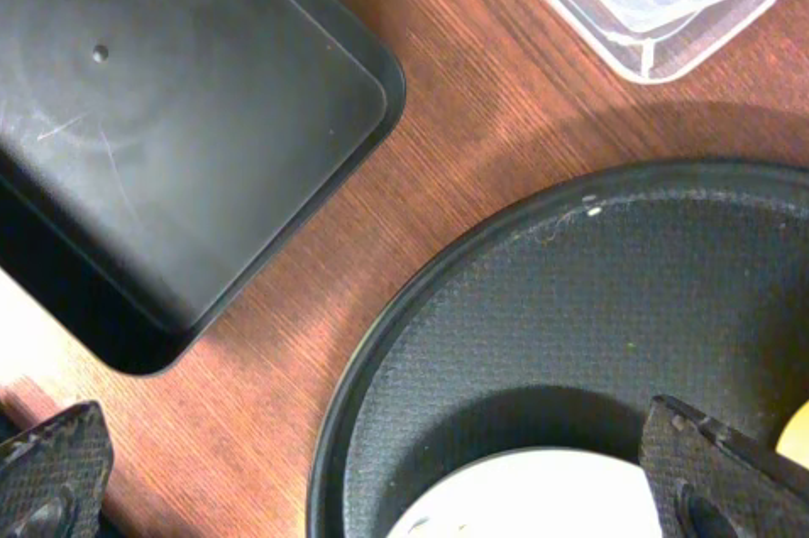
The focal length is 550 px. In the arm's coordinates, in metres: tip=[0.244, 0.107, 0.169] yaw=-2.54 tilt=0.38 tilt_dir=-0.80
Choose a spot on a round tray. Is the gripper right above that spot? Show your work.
Round tray: at (696, 281)
Spot straight below the gripper: (402, 271)
Error right in the image ≈ 0.142 m
Error up in the image ≈ -0.002 m
Image right, in the arm's axes = (cos(yaw), sin(yaw)) = (cos(-2.54), sin(-2.54)) = (-0.824, -0.566)
Image up, in the arm's axes = (-sin(yaw), cos(yaw)) = (0.566, -0.824)
Move = error right * image right + error up * image up = 0.142 * (-0.824, -0.566) + (-0.002) * (0.566, -0.824) = (-0.118, -0.079) m
Target = tip + move = (0.244, 0.107) + (-0.118, -0.079) = (0.126, 0.028) m
Distance to move = sqrt((-0.118)^2 + (-0.079)^2) = 0.142 m
Lined up (within 0.02 m)? 0.142 >= 0.02, so no
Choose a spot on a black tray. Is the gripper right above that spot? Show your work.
Black tray: at (151, 75)
Spot straight below the gripper: (402, 271)
Error right in the image ≈ -0.125 m
Error up in the image ≈ 0.095 m
Image right, in the arm's axes = (cos(yaw), sin(yaw)) = (cos(-2.54), sin(-2.54)) = (-0.824, -0.566)
Image up, in the arm's axes = (-sin(yaw), cos(yaw)) = (0.566, -0.824)
Move = error right * image right + error up * image up = -0.125 * (-0.824, -0.566) + 0.095 * (0.566, -0.824) = (0.157, -0.008) m
Target = tip + move = (0.244, 0.107) + (0.157, -0.008) = (0.401, 0.099) m
Distance to move = sqrt(0.157^2 + (-0.008)^2) = 0.157 m
Lined up (within 0.02 m)? 0.157 >= 0.02, so no
